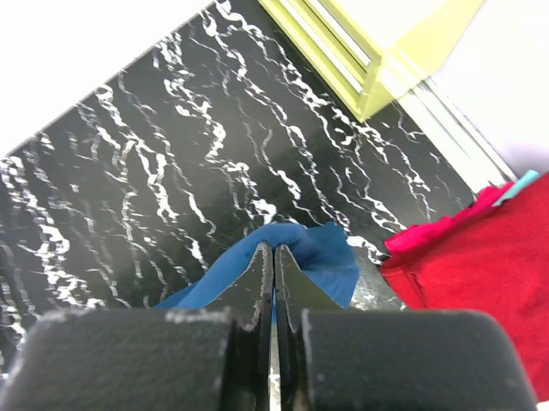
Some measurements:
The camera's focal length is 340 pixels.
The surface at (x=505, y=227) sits 38.1 centimeters from the camera.
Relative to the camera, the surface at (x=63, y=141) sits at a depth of 57.9 centimeters.
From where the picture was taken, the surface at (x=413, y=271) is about 38.3 centimeters away.
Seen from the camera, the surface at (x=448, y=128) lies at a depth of 49.2 centimeters.
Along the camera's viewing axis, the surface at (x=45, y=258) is 55.3 centimeters out.
